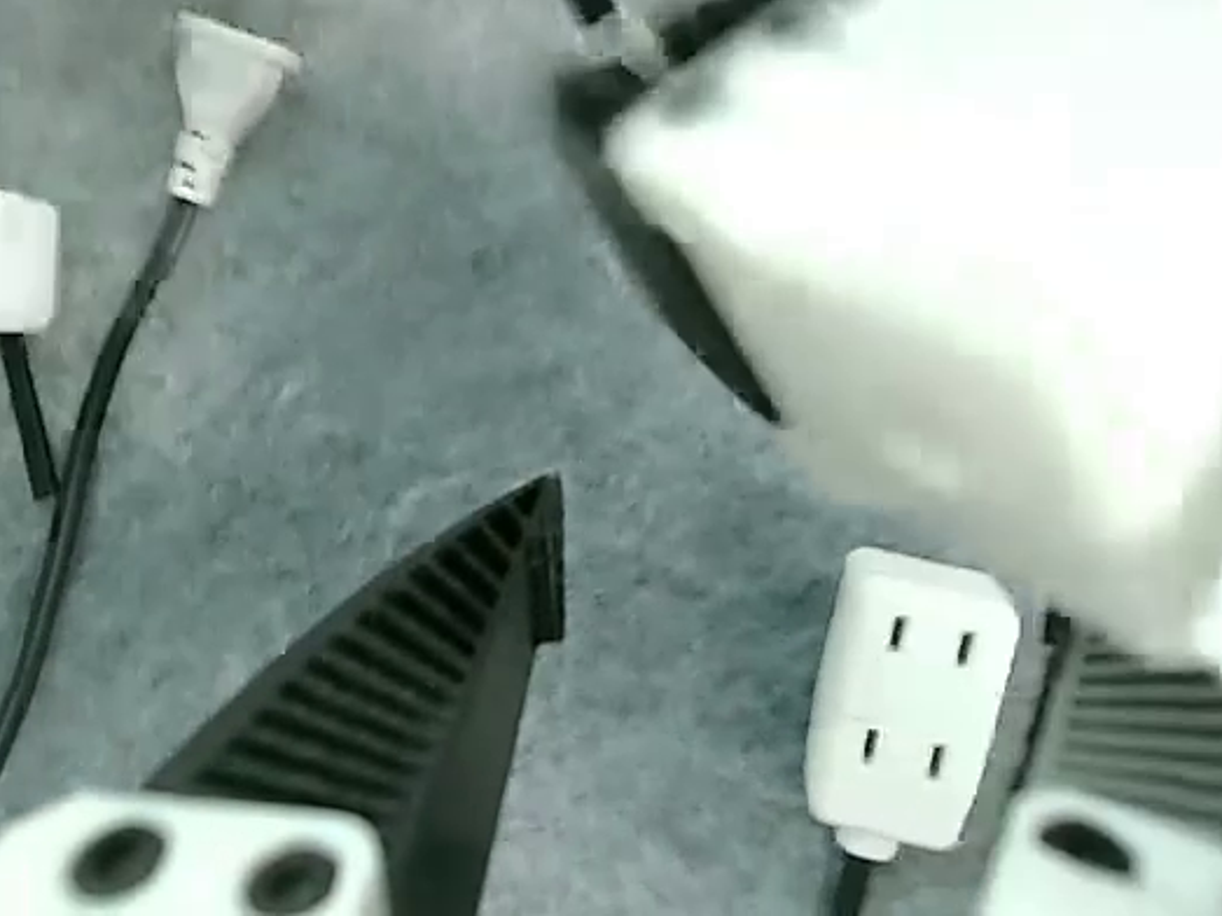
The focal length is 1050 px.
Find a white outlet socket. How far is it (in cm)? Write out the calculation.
Pixel: (910, 695)
Opposite edges: (872, 856), (940, 567)
Size in pixels = √((940 - 872)² + (856 - 567)²) = 297 px
Actual size ≈ 5.4 cm
Distance = focal length · actual size / size in pixels = 1050 · 5.4 / 297 = 19.1 cm
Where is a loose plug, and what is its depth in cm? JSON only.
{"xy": [225, 87], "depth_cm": 22.1}
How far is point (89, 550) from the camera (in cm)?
22.9
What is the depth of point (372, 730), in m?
0.088
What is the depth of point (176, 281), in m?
0.230
